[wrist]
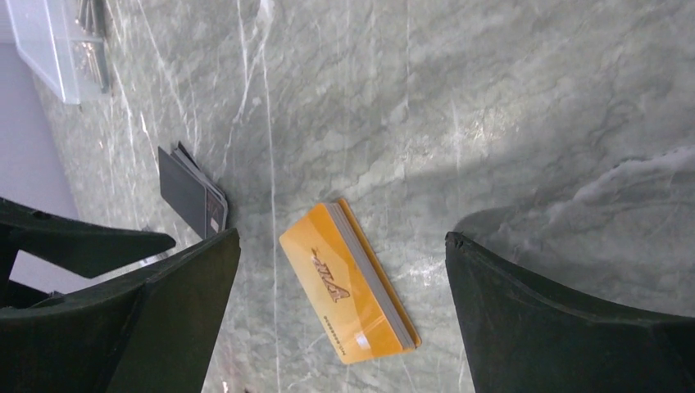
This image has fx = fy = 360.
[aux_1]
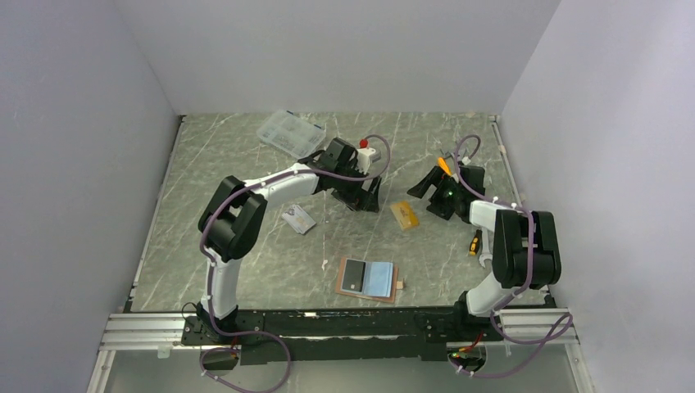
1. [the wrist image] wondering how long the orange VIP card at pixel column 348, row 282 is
8.6 cm
